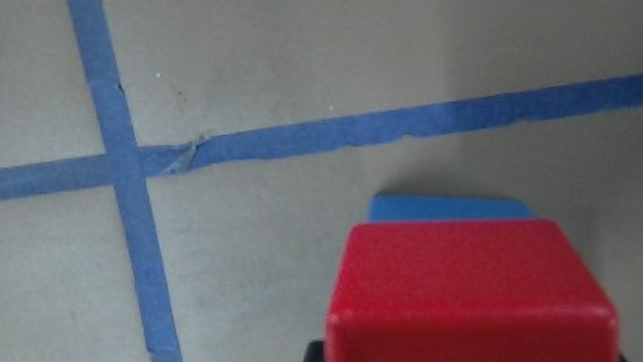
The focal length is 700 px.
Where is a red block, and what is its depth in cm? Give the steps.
Location: (473, 331)
Edges: (326, 352), (616, 352)
Span in the image = 616 - 326 = 290 px
Actual span ≈ 4.9 cm
Distance from the camera = focal length × actual span / span in the image = 700 × 4.9 / 290 = 11.8 cm
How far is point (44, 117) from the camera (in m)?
0.21
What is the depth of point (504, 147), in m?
0.21
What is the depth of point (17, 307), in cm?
22.1
